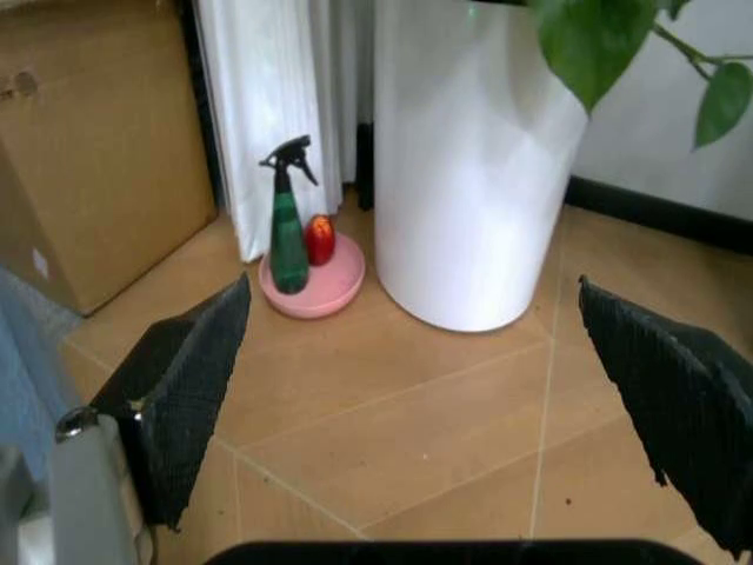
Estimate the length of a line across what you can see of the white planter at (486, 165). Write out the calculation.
Real size: about 32.0 cm
Endpoints: (376, 165), (571, 166)
Size in pixels = sqrt((571 - 376)^2 + (166 - 165)^2) = 195 px
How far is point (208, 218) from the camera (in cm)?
89.9
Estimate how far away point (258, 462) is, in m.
0.541
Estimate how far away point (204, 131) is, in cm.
84.9
